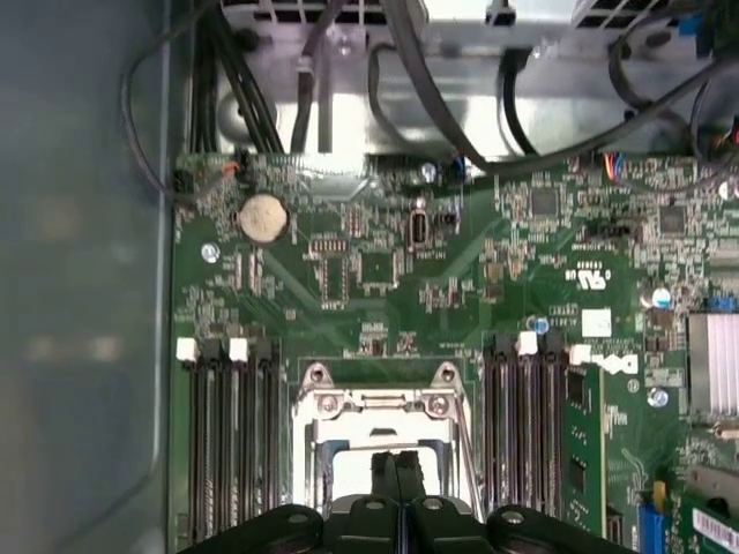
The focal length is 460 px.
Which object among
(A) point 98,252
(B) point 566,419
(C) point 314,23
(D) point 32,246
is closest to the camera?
(D) point 32,246

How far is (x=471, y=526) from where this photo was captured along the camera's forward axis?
0.098 m

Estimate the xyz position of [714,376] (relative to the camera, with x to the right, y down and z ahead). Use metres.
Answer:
(0.144, 0.039, 0.188)

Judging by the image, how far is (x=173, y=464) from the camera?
0.625ft

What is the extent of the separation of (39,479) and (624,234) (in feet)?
0.738

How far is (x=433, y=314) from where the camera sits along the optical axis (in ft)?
0.652

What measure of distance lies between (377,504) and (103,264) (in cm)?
11.3

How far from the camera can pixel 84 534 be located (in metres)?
0.138

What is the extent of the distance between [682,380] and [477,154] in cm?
13.6

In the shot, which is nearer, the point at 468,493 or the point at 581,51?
the point at 468,493

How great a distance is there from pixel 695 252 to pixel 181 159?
9.13 inches

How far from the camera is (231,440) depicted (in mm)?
192

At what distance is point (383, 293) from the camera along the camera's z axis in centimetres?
19.9

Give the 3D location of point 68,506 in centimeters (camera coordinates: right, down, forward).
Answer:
(-8.6, 6.4, 13.0)

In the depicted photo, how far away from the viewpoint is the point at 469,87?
8.58 inches

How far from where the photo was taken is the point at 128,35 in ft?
0.538

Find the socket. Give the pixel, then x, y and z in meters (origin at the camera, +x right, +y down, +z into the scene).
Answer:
[378, 407], at (0.005, 0.052, 0.190)

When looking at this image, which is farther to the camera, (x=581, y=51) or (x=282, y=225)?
(x=581, y=51)
